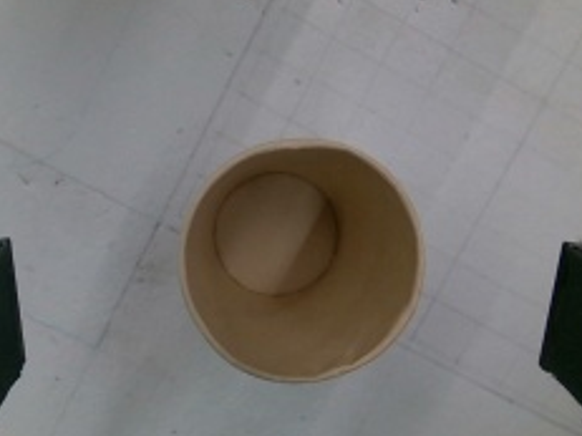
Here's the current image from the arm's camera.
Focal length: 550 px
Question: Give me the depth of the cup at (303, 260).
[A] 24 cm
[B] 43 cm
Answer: [A]

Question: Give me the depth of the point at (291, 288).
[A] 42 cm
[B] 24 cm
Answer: [B]

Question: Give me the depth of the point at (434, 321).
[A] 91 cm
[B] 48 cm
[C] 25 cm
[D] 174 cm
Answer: [C]

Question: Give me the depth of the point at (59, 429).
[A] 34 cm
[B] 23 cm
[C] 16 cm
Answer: [B]

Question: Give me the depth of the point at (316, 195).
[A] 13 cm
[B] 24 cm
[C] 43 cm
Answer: [B]

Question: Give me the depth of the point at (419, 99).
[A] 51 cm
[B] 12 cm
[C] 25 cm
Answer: [C]

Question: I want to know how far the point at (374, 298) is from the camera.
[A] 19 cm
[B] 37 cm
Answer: [A]

